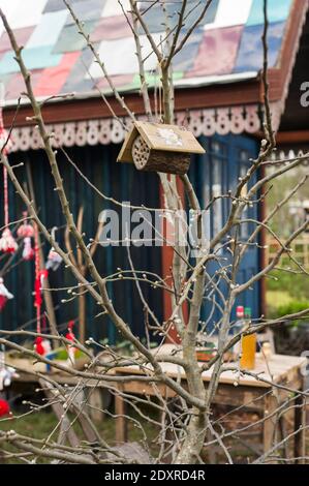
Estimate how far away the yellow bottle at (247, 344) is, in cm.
360.2
